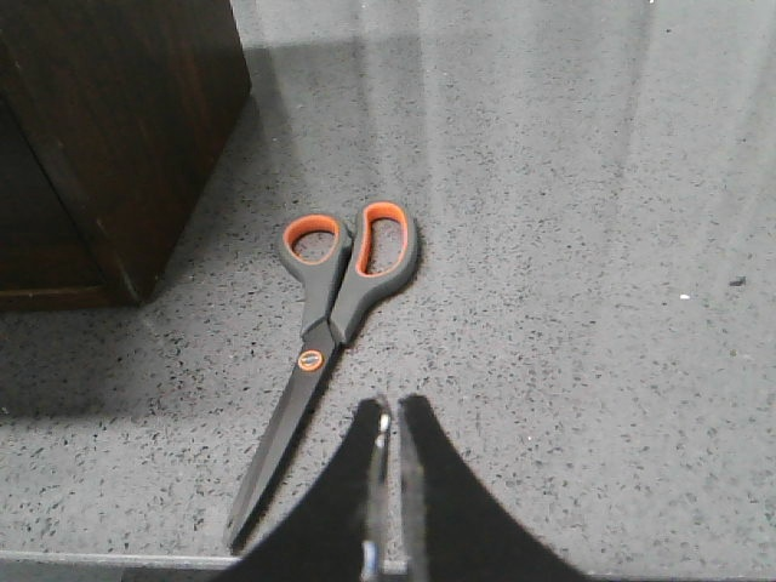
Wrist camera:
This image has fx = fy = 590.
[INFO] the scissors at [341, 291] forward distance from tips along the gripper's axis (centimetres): 17.0
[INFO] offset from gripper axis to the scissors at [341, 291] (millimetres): 23 to the left, 37 down
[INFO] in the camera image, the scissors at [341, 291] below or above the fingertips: above
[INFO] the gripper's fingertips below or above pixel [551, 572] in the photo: above
